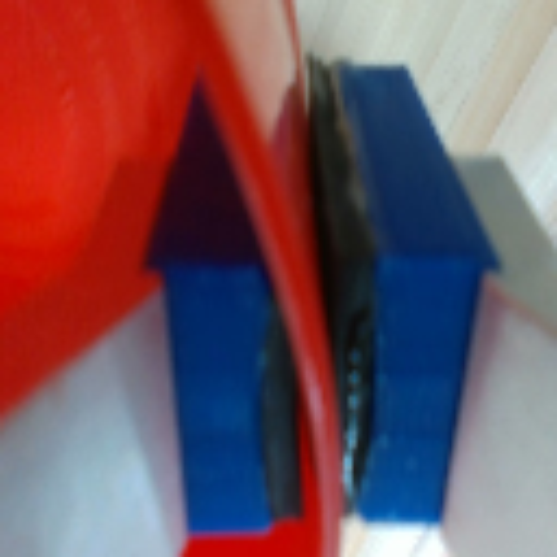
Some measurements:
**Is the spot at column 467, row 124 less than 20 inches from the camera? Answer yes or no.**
yes

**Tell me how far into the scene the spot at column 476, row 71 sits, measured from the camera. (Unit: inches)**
~13.6 inches

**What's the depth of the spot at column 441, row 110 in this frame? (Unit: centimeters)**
~35.2 centimeters

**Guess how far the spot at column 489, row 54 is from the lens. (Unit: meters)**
~0.341 meters

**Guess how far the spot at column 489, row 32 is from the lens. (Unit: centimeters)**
~33.4 centimeters

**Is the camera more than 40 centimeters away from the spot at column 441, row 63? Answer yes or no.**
no

